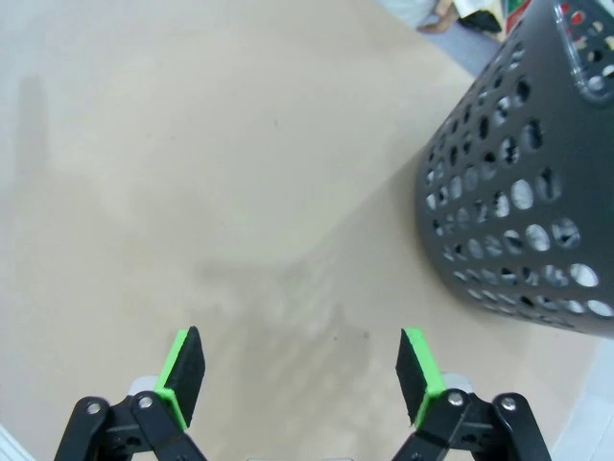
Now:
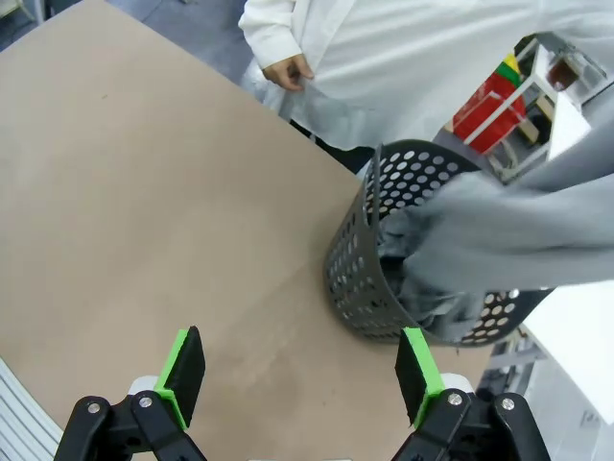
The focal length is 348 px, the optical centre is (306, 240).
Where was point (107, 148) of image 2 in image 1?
[69, 36]
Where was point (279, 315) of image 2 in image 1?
[346, 272]
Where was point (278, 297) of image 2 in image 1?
[343, 241]
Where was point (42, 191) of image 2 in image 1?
out of view
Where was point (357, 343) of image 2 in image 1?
[465, 313]
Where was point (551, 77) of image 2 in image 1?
out of view
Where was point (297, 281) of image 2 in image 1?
[374, 213]
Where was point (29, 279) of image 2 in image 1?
out of view
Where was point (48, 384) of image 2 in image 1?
[0, 395]
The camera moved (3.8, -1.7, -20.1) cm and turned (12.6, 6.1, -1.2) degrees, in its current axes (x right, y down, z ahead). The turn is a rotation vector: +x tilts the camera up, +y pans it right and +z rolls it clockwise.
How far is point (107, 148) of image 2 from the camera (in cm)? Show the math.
In image 1: (69, 36)
Lens distortion: too large to triangulate
Depth: about 47.4 cm
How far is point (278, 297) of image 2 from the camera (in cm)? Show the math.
In image 1: (343, 241)
Lens distortion: small
Without the rotation = (343, 241) rotated by (-12.6, -6.1, 1.2) degrees = (305, 319)
Disparity in x = 305 - 278 = 27 px
Pixels from centre = 305 - 306 = -1 px
Depth = (focal length * move right - pixels from centre * move ahead) / disparity = (348 * 3.8 - (-1) * (-20.1)) / 27 = (1322.4 - 20.1) / 27 = 1302.3 / 27 = 48.2 cm
